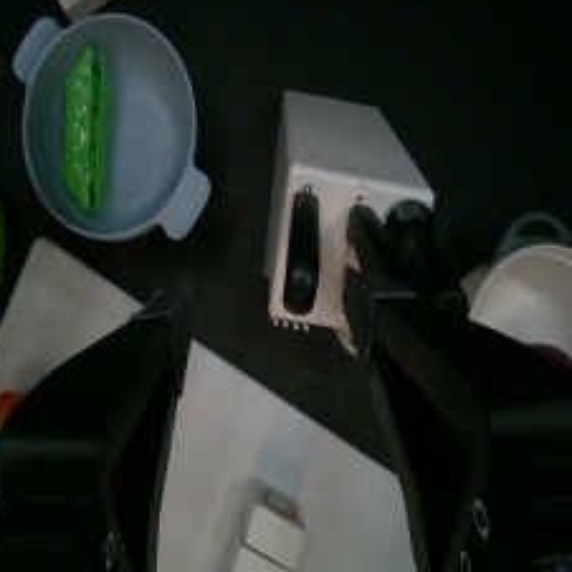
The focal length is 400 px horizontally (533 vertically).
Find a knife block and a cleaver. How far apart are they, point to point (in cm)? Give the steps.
Knife block: pixel (345, 211), depth ≈ 19.5 cm
Cleaver: pixel (302, 251), depth ≈ 15.4 cm
Difference in the image plane ≈ 3.0 cm
Depth difference = 19.5 − 15.4 = 4.1 cm
Distance = √(difference in the image plane² + depth difference²) = √(3.0² + 4.1²) = 5.1 cm
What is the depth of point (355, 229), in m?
0.181
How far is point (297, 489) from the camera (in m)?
0.308
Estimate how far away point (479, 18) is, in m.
0.344
